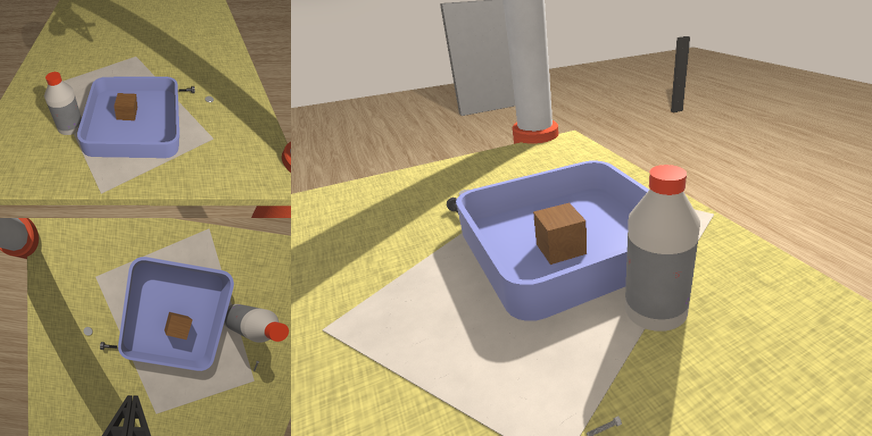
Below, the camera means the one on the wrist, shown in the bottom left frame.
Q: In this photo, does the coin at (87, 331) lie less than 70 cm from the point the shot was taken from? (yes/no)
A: Yes.
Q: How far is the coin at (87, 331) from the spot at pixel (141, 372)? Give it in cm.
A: 17.1 cm.
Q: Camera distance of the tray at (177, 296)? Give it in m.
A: 0.421 m.
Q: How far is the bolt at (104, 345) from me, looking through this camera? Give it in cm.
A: 44.1 cm.
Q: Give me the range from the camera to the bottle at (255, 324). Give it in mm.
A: 316 mm.
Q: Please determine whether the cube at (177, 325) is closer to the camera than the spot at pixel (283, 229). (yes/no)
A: Yes.
